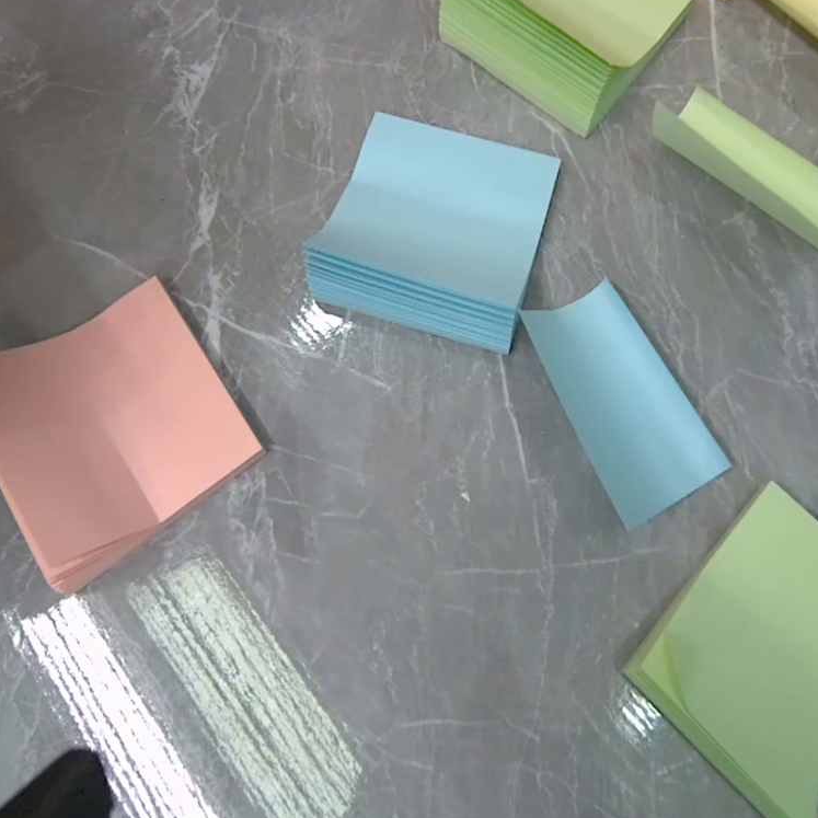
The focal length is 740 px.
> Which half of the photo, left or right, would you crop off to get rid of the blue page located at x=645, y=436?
Right
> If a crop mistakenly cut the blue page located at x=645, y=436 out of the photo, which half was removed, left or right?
Right
